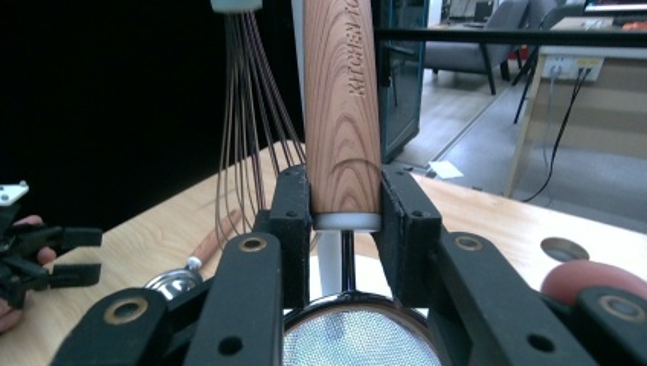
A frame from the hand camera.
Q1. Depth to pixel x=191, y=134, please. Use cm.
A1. It's roughly 125.2 cm from the lens.

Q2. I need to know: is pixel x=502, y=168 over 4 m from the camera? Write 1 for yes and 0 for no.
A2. 0

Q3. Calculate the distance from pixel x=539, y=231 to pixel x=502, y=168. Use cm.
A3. It comes to 155.9 cm.

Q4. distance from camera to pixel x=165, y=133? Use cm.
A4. About 116.9 cm from the camera.

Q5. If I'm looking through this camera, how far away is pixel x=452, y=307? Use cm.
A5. Pixel x=452, y=307 sits about 7.2 cm away.

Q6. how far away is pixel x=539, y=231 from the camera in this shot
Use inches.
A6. 17.1 in from the camera.

